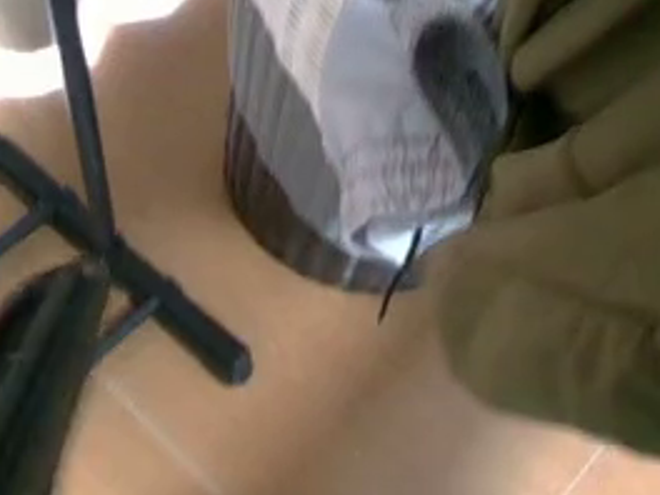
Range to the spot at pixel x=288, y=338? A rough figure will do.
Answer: 88 centimeters.
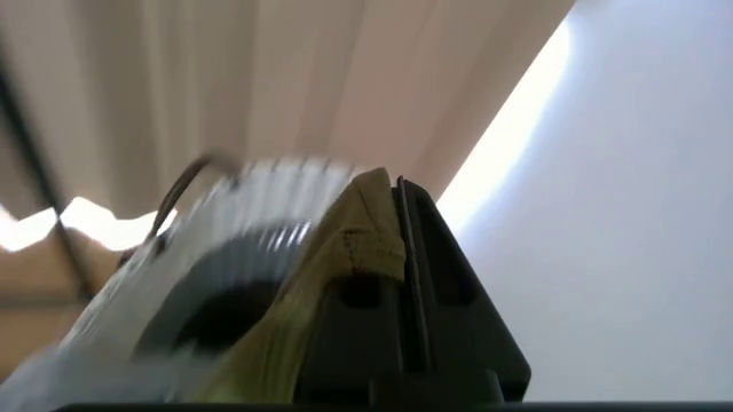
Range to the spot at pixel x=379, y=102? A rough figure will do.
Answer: 77 centimeters.
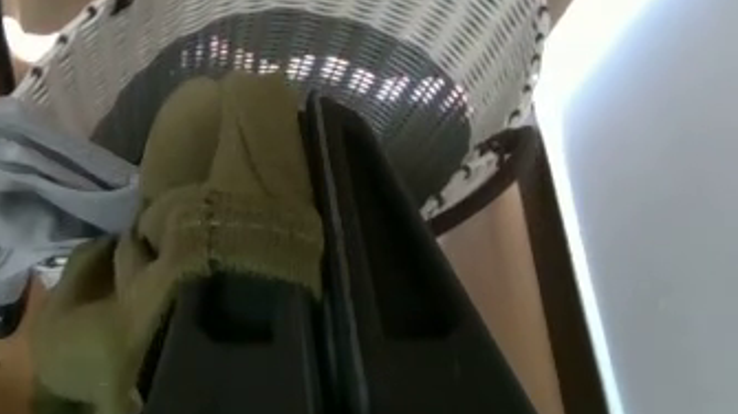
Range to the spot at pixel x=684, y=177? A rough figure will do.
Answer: 82 centimeters.
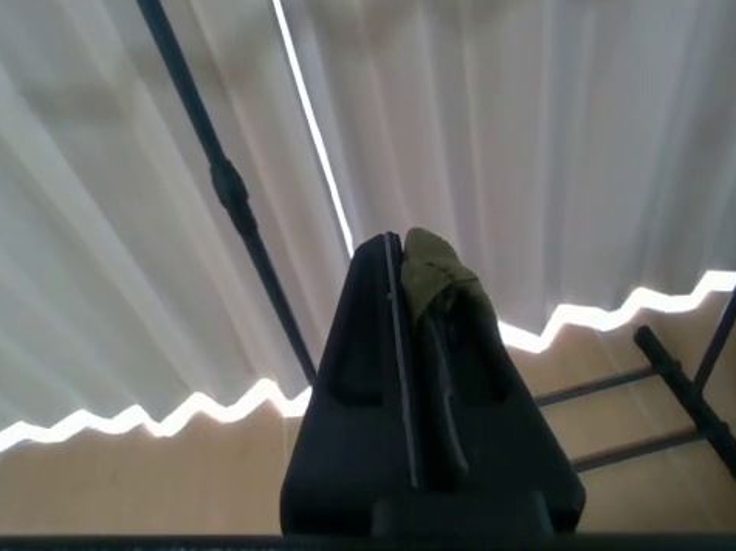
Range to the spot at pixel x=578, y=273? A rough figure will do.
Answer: 116 centimeters.
